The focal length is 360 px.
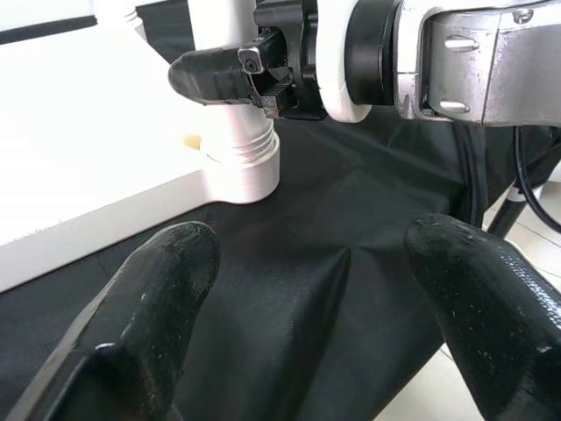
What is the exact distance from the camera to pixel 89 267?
7.98 inches

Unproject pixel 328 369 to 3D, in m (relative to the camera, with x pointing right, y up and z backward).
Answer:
(0.022, -0.078, -0.172)

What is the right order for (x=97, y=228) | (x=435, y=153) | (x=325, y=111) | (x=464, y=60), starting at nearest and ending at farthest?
(x=464, y=60) < (x=325, y=111) < (x=97, y=228) < (x=435, y=153)

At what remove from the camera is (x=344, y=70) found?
0.138 m

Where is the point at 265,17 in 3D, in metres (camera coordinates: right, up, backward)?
(-0.007, 0.077, -0.142)

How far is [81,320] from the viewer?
0.199 feet

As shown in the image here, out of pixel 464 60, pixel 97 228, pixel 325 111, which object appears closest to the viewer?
pixel 464 60

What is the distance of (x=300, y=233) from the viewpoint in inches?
8.65

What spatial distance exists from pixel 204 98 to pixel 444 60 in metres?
0.108

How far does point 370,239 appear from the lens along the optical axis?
8.52 inches

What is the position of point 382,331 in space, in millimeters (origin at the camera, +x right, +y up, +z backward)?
(51, -63, -183)

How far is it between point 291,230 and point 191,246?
14.0 cm

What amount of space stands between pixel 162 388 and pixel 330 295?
13.6 centimetres

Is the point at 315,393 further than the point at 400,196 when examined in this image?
No

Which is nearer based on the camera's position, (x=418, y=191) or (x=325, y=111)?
(x=325, y=111)

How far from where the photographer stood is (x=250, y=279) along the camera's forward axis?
0.648 feet

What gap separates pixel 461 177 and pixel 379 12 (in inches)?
7.13

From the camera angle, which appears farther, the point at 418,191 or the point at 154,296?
the point at 418,191

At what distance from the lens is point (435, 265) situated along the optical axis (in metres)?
0.085

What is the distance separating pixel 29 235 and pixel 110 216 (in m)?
0.040

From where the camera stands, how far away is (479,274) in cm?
7.0

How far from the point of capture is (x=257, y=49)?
13.6cm

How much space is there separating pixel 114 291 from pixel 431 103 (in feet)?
0.421
